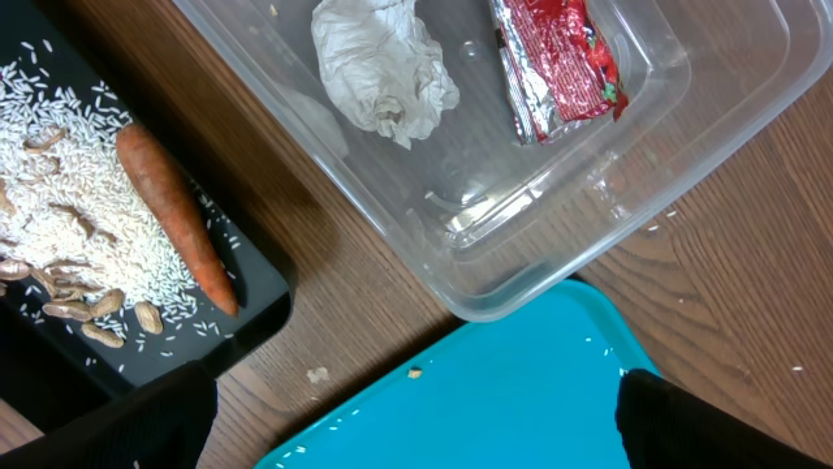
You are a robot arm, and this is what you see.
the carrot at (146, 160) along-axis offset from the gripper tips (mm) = 156
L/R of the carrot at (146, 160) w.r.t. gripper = left
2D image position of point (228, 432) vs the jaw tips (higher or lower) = lower
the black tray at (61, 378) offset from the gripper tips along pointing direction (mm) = 140
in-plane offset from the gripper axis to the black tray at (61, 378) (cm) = left: 24.0; down: 13.8
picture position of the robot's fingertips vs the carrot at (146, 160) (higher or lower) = lower
